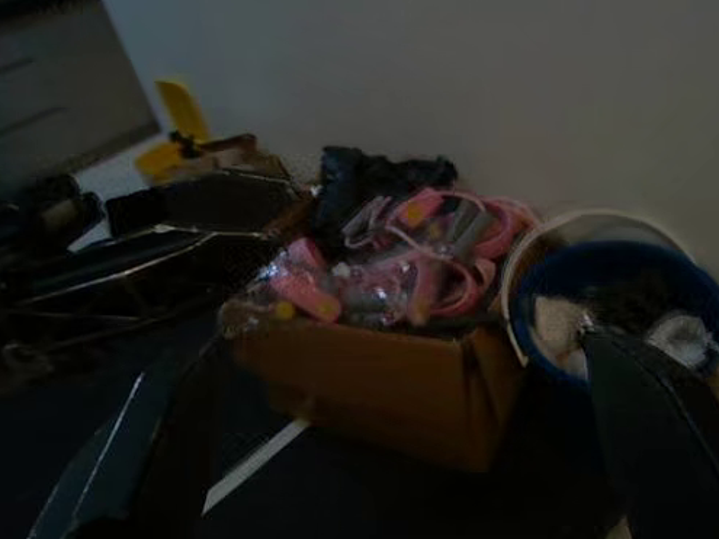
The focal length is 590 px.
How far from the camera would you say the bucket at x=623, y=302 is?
approximately 0.797 metres
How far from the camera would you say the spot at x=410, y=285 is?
approximately 0.842 metres
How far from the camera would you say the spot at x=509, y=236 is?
approximately 0.909 metres
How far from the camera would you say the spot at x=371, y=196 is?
approximately 1.004 metres
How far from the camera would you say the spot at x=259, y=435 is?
approximately 1.076 metres
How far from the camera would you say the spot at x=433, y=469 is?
approximately 0.909 metres
